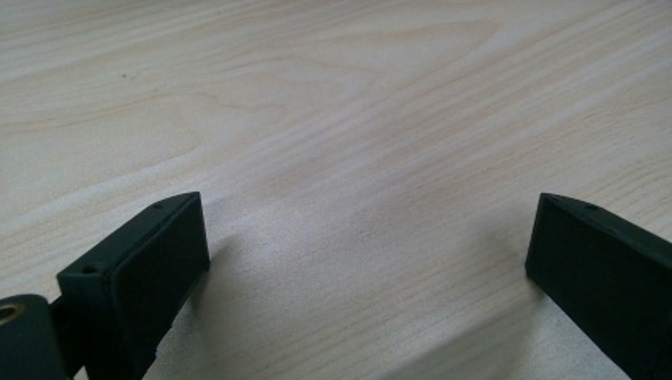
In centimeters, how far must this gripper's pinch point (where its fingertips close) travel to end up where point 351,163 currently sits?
1.7

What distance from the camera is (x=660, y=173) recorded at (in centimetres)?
11.1

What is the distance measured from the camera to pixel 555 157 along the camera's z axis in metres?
0.114

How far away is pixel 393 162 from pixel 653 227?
0.262ft

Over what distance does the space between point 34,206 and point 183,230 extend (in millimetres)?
67

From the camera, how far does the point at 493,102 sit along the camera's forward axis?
12.4cm

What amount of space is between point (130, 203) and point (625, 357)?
12.8 centimetres

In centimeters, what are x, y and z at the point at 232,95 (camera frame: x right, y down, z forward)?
(-3.8, -3.5, 12.6)

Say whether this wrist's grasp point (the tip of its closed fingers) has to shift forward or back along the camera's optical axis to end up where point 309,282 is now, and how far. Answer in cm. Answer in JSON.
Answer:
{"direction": "back", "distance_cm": 1.7}

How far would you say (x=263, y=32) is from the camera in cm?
14.0

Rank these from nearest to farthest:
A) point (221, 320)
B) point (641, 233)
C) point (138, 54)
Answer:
point (641, 233)
point (221, 320)
point (138, 54)

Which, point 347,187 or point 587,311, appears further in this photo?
point 347,187

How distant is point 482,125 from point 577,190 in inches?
1.41

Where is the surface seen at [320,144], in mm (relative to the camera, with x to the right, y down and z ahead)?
(-5, -15, 116)

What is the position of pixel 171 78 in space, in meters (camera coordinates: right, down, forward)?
(-0.062, -0.042, 0.130)

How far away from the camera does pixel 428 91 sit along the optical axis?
126 millimetres

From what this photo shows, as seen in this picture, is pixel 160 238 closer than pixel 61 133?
Yes

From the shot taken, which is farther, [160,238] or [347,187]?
[347,187]

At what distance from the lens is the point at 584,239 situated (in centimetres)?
6.9

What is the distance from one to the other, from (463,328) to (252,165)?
7.9cm

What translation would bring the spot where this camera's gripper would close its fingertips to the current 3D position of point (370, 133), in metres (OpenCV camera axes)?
(0.002, -0.027, 0.004)

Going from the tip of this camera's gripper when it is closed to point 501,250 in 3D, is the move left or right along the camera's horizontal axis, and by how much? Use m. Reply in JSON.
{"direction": "right", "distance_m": 0.039}

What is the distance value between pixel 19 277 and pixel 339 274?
9.1 centimetres

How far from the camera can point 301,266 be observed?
98 mm

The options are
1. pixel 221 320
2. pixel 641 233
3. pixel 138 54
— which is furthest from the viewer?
pixel 138 54

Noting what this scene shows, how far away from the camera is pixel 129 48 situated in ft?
0.449

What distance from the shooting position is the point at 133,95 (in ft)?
0.414
